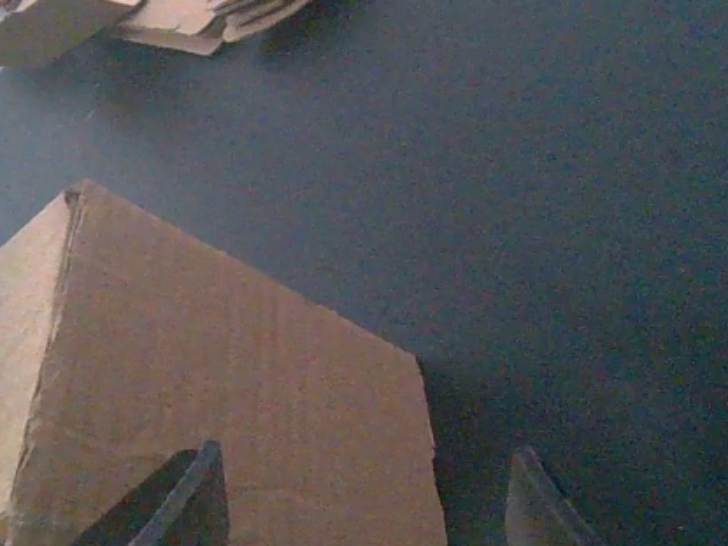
Query: please estimate depth for point column 311, row 223
(in cm)
Result: Around 21.3 centimeters.
Query: Point column 178, row 23 — depth, in cm?
Result: Estimated at 31.3 centimeters.
Query: how far away is point column 283, row 222 from the camera in this shot
(in cm)
Result: 22.3 centimeters from the camera.
